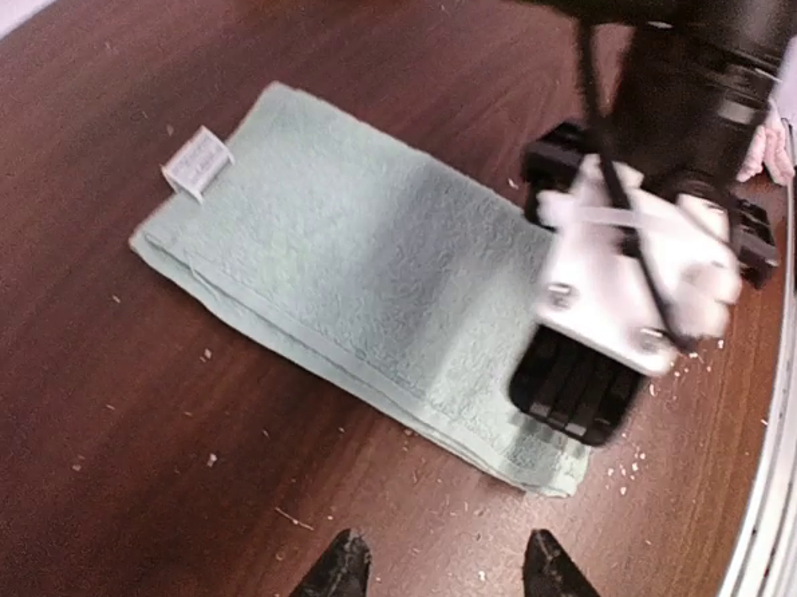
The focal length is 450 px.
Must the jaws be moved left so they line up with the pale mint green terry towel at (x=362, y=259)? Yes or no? yes
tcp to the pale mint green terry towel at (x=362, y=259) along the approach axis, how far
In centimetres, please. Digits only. 15
